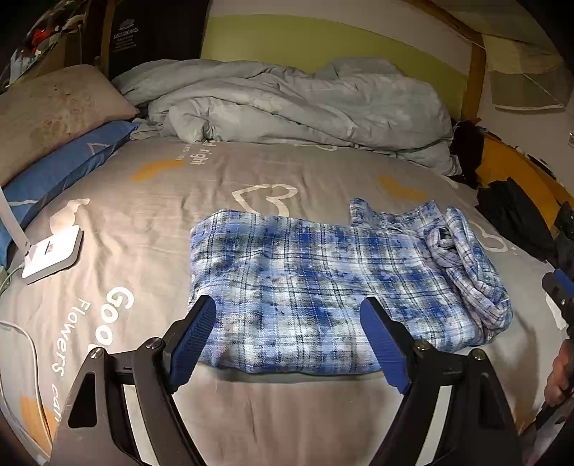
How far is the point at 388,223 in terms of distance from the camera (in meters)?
0.339

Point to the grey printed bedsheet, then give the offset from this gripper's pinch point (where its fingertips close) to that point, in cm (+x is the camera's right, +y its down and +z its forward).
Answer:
(172, 222), offset (-16.7, -6.0, 16.7)

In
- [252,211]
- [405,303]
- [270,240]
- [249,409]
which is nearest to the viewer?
[249,409]

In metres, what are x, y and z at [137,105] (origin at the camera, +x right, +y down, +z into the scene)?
(-0.568, -0.516, 0.590)

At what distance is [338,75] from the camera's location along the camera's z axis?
737 millimetres

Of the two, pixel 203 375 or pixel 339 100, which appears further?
pixel 339 100

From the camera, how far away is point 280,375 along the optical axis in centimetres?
16.1

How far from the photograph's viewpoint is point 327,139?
24.51 inches

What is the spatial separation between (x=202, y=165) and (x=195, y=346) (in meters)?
0.470

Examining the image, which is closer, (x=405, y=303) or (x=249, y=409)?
(x=249, y=409)

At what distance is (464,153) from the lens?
701 millimetres

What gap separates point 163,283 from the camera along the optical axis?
0.215m

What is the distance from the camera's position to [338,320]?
170 millimetres

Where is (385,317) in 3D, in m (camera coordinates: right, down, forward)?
(0.046, 0.036, 0.091)

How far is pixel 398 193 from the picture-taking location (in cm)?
45.8

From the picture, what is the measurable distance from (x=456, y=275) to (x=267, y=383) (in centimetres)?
22.9

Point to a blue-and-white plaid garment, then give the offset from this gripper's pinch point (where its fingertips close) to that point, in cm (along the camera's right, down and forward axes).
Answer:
(316, 283), offset (3.0, 0.8, 7.9)

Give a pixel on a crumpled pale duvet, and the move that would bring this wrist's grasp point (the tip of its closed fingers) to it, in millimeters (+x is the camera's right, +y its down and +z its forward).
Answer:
(287, 108), offset (6, -409, 420)

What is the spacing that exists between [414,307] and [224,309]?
182mm

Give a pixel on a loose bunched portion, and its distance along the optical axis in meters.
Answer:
(463, 262), 0.185 meters

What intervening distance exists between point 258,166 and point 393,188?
1.070ft
